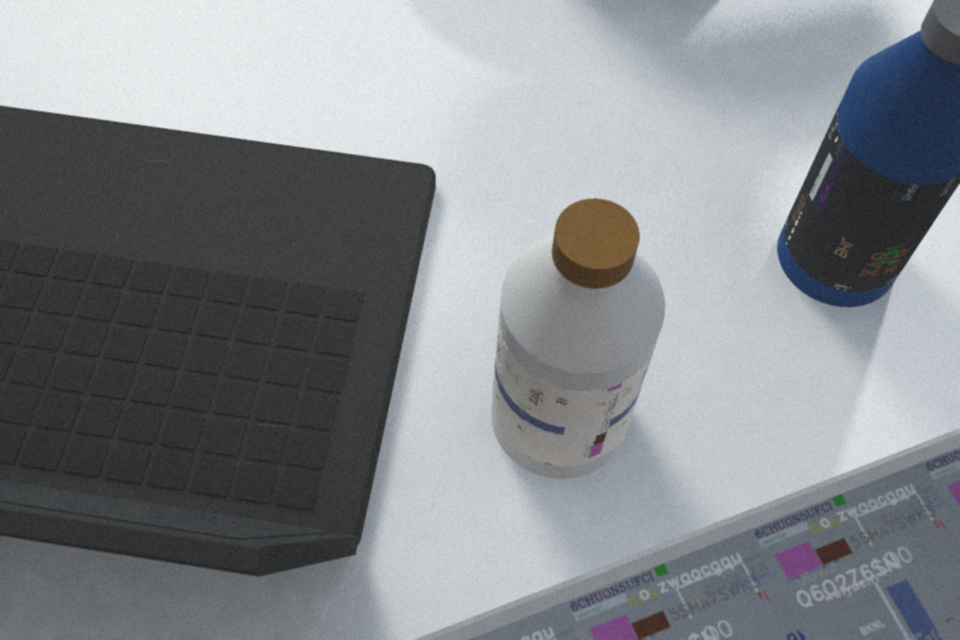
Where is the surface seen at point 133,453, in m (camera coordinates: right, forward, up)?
(-0.152, 0.490, -0.059)

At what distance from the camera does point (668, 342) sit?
0.541 meters

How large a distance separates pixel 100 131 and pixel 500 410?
266mm

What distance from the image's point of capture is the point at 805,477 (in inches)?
19.97

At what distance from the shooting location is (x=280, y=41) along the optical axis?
63.1cm

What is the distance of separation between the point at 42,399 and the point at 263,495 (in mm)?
113

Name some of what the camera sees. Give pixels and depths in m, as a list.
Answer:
- bottle [574, 342]: 0.408 m

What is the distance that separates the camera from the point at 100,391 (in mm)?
504

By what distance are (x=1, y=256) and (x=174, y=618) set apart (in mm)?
200

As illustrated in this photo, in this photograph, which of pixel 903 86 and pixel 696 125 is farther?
pixel 696 125

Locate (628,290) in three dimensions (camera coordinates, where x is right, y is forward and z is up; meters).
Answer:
(0.054, 0.404, 0.011)

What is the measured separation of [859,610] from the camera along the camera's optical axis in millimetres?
1122

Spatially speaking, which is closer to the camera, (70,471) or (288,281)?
(70,471)

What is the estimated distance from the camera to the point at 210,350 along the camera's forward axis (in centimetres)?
51.7

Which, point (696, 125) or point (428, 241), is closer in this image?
point (428, 241)

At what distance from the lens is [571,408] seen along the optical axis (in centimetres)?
44.0

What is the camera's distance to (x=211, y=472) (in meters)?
0.486

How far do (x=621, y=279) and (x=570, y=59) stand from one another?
0.271 meters
